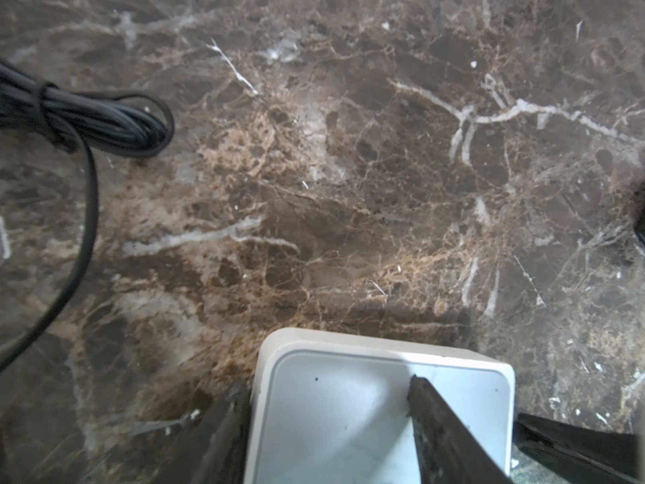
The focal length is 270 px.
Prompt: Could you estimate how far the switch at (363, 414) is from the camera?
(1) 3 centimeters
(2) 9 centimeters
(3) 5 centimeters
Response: (2)

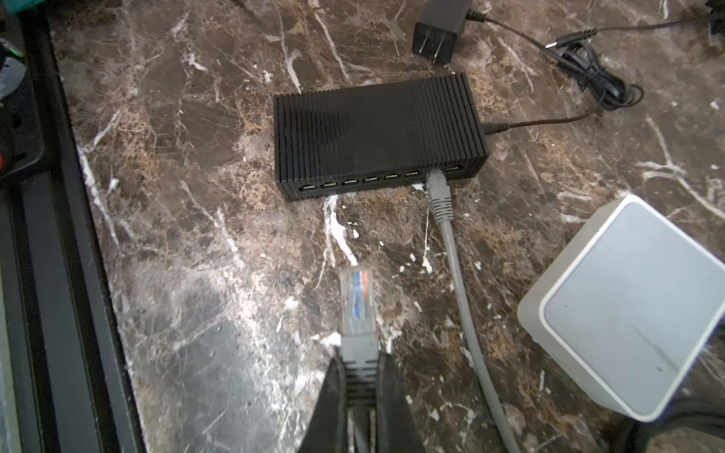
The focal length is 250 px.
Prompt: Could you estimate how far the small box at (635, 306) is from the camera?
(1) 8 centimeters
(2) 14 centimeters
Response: (2)

